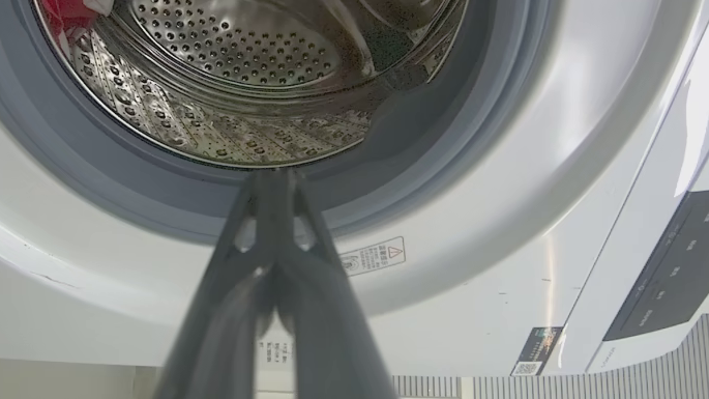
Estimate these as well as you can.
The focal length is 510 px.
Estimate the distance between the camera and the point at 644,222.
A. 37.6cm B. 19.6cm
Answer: A. 37.6cm
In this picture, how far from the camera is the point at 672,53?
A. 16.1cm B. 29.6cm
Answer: B. 29.6cm
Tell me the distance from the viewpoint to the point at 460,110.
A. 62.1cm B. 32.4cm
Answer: B. 32.4cm
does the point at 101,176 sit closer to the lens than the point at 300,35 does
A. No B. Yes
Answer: B. Yes
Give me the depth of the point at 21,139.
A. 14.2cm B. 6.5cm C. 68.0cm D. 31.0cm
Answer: D. 31.0cm
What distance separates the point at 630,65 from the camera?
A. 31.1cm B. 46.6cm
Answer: A. 31.1cm
